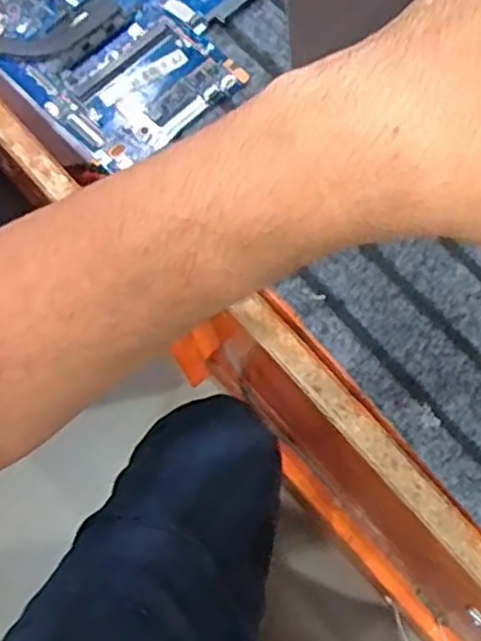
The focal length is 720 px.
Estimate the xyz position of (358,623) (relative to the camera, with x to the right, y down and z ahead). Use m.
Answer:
(0.172, 0.437, 1.015)

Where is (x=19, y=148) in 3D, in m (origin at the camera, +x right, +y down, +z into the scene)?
(-0.125, -0.098, 0.435)

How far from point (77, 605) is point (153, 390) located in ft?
2.00

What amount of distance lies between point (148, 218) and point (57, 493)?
1009 mm

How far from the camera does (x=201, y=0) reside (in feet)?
1.48

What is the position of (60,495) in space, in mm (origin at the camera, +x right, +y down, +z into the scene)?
(-276, 276, 1158)

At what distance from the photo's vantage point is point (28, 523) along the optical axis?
3.771 ft

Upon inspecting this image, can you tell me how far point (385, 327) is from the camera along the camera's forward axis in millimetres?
378

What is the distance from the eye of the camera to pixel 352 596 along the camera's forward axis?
101.5cm

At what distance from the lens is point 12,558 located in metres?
1.14

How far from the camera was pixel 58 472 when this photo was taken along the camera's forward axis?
116.3 cm

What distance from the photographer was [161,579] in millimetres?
585

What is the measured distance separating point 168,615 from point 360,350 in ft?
1.06

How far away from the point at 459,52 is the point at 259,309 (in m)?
0.22

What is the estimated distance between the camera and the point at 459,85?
0.610 ft

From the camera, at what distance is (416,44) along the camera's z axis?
195 millimetres
